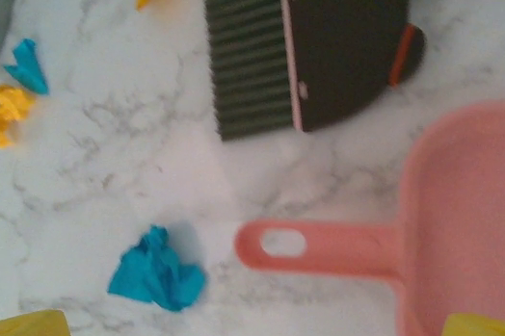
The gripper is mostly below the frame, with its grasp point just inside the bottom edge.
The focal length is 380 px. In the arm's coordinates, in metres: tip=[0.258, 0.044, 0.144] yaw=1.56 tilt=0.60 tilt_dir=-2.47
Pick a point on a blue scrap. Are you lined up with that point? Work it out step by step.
Blue scrap: pixel (156, 274)
Spot straight below the gripper: (338, 263)
Gap right in the picture: about -0.119 m
Gap up in the picture: about -0.019 m
Picture right, in the arm's axes = (cos(yaw), sin(yaw)) = (cos(1.56), sin(1.56)) = (0.011, 1.000)
Picture up, in the arm's axes = (-sin(yaw), cos(yaw)) = (-1.000, 0.011)
Move = gap right * picture right + gap up * picture up = -0.119 * (0.011, 1.000) + (-0.019) * (-1.000, 0.011) = (0.018, -0.119) m
New position = tip + move = (0.258, 0.044) + (0.018, -0.119) = (0.276, -0.075) m
Distance to move = sqrt(0.018^2 + (-0.119)^2) = 0.120 m
Lined up (within 0.02 m)? 0.120 >= 0.02, so no
